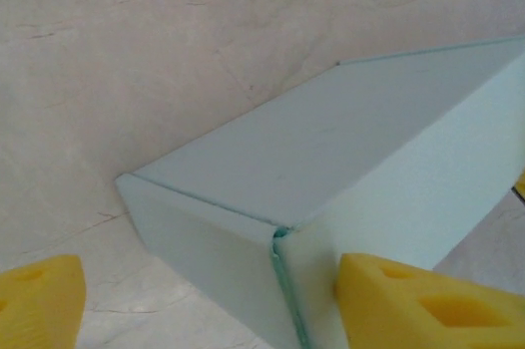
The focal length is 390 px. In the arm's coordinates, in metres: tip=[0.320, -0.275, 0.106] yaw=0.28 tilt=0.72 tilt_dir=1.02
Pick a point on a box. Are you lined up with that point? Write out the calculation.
Box: pixel (384, 156)
Going straight down, the gripper lands at: (98, 212)
Gap right in the image ≈ 0.046 m
Gap up in the image ≈ 0.026 m
Image right, in the arm's axes = (cos(yaw), sin(yaw)) = (cos(0.28), sin(0.28)) = (0.961, 0.276)
Image up, in the arm's axes = (-sin(yaw), cos(yaw)) = (-0.276, 0.961)
Move = gap right * image right + gap up * image up = 0.046 * (0.961, 0.276) + 0.026 * (-0.276, 0.961) = (0.037, 0.038) m
New position = tip + move = (0.320, -0.275) + (0.037, 0.038) = (0.357, -0.237) m
Distance to move = sqrt(0.037^2 + 0.038^2) = 0.053 m
Lined up (within 0.02 m)? 0.053 >= 0.02, so no
